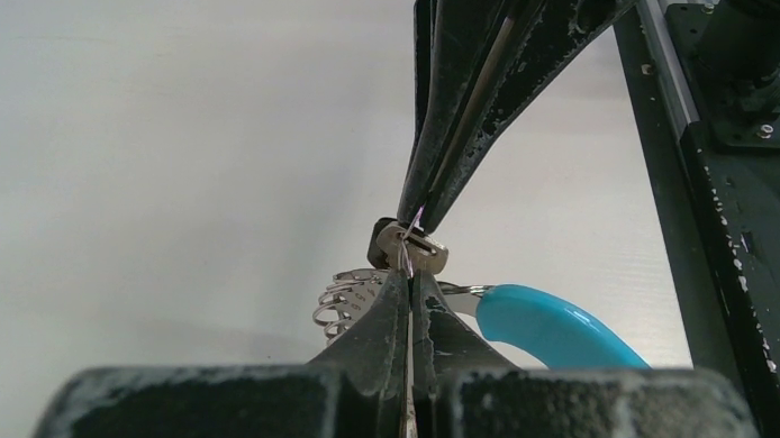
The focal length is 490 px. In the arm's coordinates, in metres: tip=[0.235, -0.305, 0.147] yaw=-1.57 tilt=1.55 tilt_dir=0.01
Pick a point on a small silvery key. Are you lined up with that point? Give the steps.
Small silvery key: pixel (408, 249)
Where the gripper would land if it went straight down: (428, 418)
Offset right in the image ≈ -0.001 m
Offset up in the image ≈ 0.011 m
Image right, in the arm's axes = (cos(yaw), sin(yaw)) = (cos(-1.57), sin(-1.57)) = (0.001, -1.000)
Image up, in the arm's axes = (-sin(yaw), cos(yaw)) = (1.000, 0.001)
Move = offset right · image right + offset up · image up = -0.001 · (0.001, -1.000) + 0.011 · (1.000, 0.001) = (0.011, 0.001) m
New position = tip + move = (0.235, -0.305) + (0.011, 0.001) = (0.246, -0.304) m
Distance to move = √(0.011² + 0.001²) = 0.011 m
Lined up (within 0.02 m)? 0.011 < 0.02, so yes
